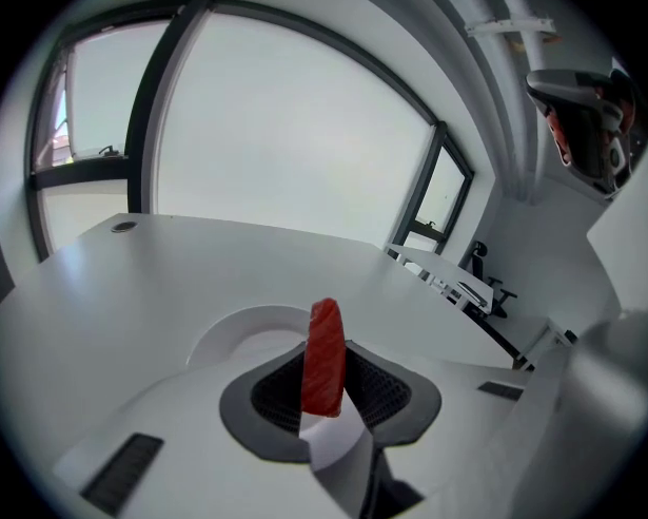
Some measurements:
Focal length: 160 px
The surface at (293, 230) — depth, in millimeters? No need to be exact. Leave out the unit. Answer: 501
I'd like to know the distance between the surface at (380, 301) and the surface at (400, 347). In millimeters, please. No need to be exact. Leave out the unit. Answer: 102
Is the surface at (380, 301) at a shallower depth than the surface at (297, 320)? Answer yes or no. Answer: No.
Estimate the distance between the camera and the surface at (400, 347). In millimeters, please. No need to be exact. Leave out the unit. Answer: 191
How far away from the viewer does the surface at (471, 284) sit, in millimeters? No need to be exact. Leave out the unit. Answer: 682
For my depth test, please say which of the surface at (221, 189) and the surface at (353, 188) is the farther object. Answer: surface at (353, 188)
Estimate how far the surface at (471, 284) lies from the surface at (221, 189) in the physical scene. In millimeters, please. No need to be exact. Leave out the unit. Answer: 1366
